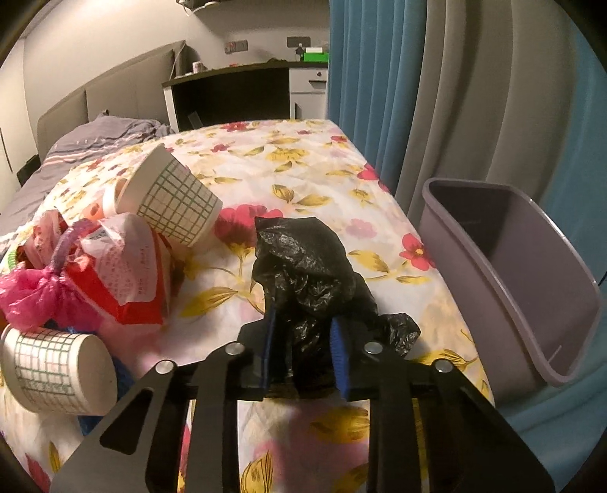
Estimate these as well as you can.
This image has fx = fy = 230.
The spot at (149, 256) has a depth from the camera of 13.2 cm.
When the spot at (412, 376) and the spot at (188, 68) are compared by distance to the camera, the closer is the spot at (412, 376).
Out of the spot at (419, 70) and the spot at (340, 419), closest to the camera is the spot at (340, 419).
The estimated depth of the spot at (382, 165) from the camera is 52.8 cm.
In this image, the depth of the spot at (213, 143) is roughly 39.8 cm.
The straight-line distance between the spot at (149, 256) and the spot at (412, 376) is 16.0 cm.
